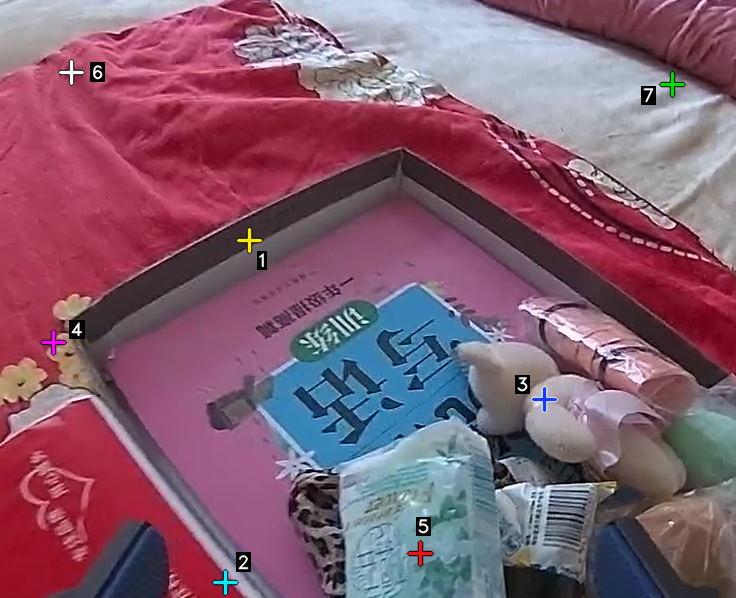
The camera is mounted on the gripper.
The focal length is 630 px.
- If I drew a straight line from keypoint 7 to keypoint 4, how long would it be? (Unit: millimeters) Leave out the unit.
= 602
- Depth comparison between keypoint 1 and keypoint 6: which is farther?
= keypoint 6
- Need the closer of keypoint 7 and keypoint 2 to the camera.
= keypoint 2
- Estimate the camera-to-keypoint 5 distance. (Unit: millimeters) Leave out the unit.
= 174
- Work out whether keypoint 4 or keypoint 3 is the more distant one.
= keypoint 4
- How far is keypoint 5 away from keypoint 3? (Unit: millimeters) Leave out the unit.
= 93
